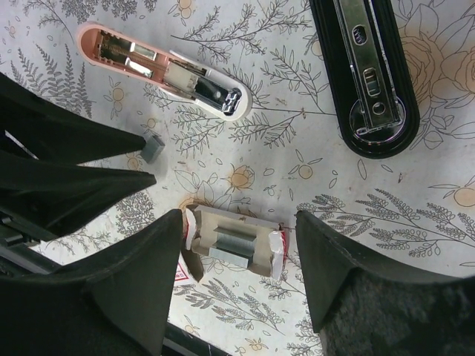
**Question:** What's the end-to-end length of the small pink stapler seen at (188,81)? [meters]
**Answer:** 0.110

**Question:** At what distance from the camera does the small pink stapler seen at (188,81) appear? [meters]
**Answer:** 0.198

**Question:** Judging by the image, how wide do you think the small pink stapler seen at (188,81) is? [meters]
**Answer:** 0.024

